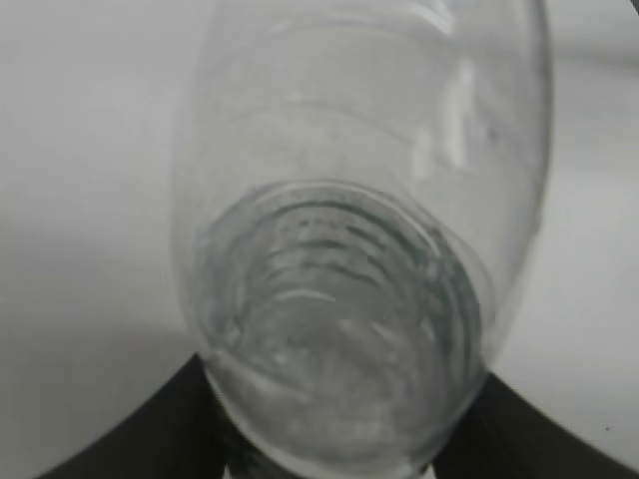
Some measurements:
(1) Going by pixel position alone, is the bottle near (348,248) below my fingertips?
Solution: No.
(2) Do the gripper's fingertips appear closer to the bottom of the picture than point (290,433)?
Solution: No.
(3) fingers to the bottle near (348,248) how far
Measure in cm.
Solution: 8.8 centimeters.
